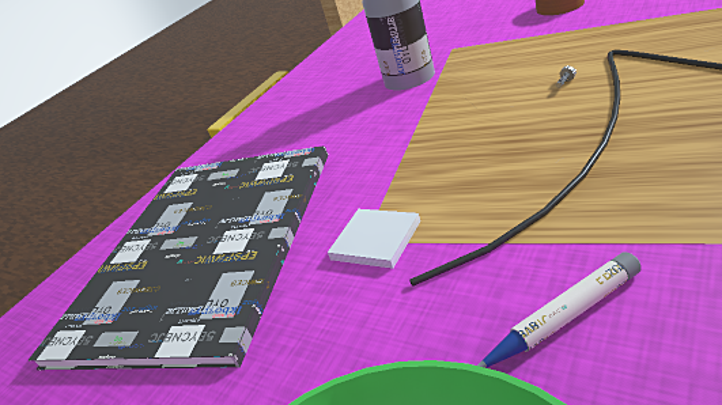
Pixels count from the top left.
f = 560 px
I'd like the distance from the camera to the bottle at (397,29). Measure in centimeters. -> 50.5 cm
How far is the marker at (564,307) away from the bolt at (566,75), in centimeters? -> 25.3 cm
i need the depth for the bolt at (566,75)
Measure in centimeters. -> 45.5 cm
